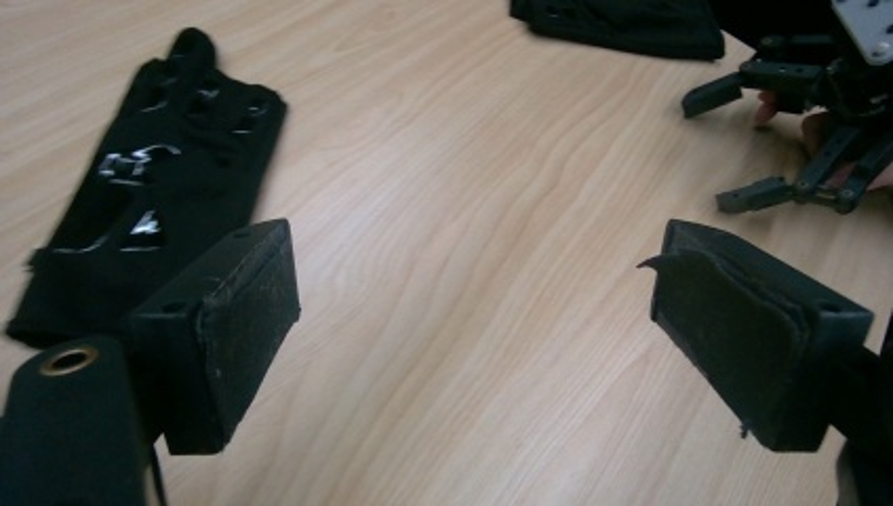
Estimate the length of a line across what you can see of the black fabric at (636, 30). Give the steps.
Physical size: about 17.0 cm
Opposite edges: (531, 30), (719, 30)
Size in the image = 719 - 531 = 188 px
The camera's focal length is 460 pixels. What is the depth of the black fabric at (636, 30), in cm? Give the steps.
Distance = focal length * physical size / size in the image = 460 * 17.0 / 188 = 41.6 cm
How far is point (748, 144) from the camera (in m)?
0.369
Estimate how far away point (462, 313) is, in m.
0.259
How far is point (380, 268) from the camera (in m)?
0.263
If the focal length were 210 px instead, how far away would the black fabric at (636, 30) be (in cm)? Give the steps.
Distance = focal length * physical size / size in the image = 210 * 17.0 / 188 = 19.0 cm
